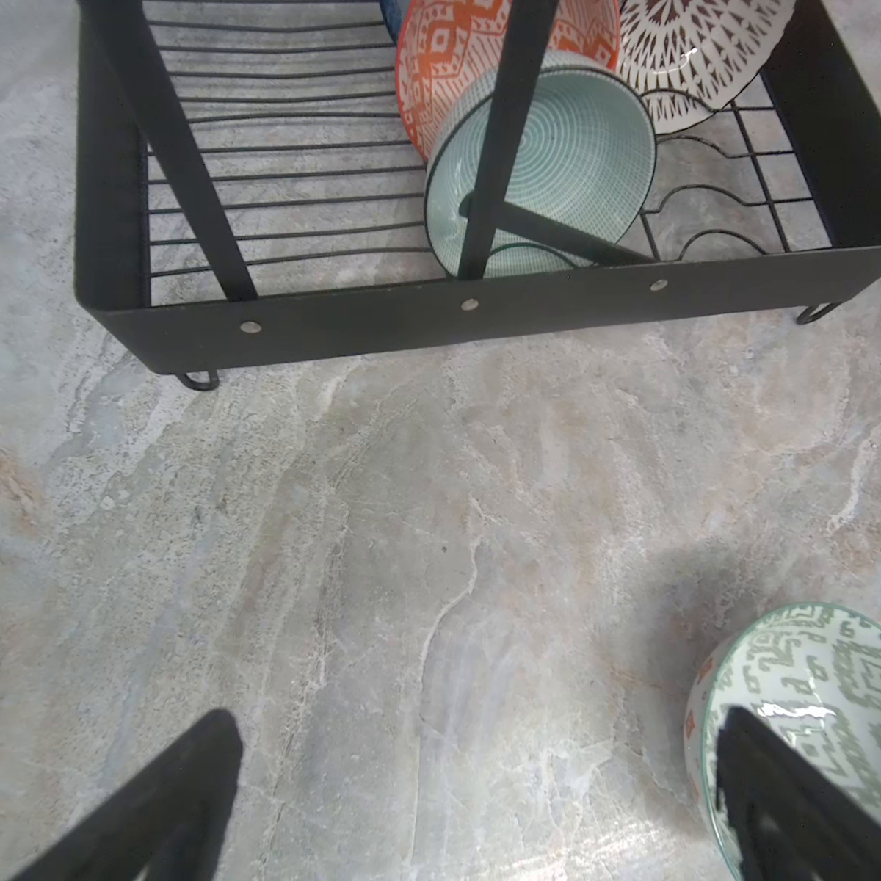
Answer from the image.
Input: Would the dish rack near 296,209 have to move rightward in the picture to reach its centre?
Output: yes
Input: Which way does the bowl near 816,668 travel if it's shoved inward, toward the photo's middle, right or left?
Output: left
Input: Going by the picture, should the dish rack near 296,209 be shifted right or left to make it less off-centre?
Output: right
Input: Were the photo reflected across its horizontal midline, where would the bowl near 816,668 end up, right or left?
Output: right
